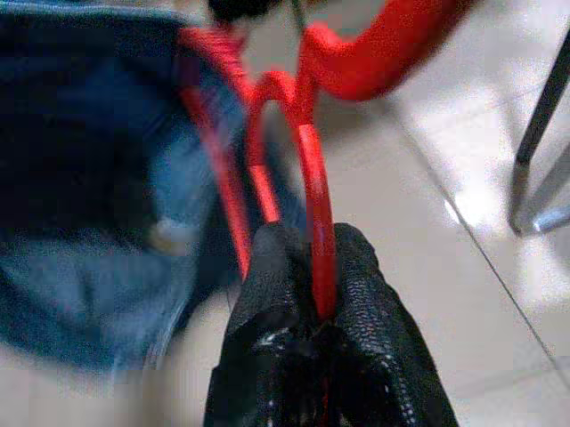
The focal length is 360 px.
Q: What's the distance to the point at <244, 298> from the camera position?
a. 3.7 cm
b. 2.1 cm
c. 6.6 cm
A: c. 6.6 cm
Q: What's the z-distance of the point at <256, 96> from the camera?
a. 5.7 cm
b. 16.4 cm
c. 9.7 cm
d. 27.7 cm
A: c. 9.7 cm
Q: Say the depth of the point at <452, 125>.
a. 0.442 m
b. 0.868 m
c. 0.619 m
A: b. 0.868 m
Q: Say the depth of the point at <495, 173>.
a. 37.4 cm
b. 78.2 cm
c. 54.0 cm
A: b. 78.2 cm
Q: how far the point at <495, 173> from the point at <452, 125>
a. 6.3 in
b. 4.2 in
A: a. 6.3 in
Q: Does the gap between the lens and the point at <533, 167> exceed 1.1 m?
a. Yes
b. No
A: b. No
